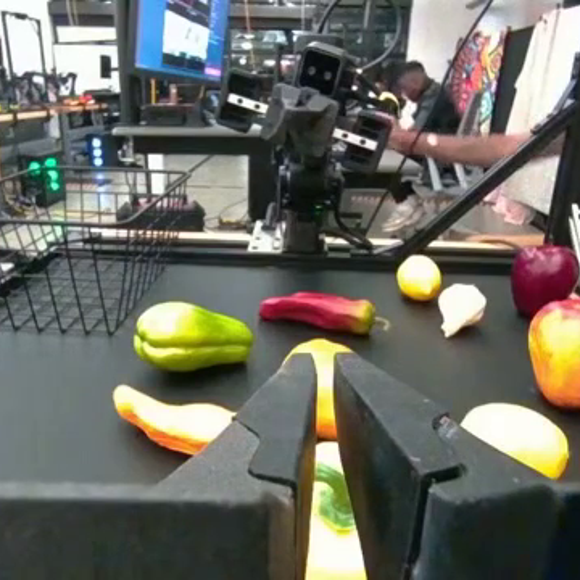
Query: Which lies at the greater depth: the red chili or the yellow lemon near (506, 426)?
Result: the red chili
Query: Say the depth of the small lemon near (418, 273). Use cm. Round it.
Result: roughly 63 cm
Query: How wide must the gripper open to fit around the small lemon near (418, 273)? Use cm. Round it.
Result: roughly 5 cm
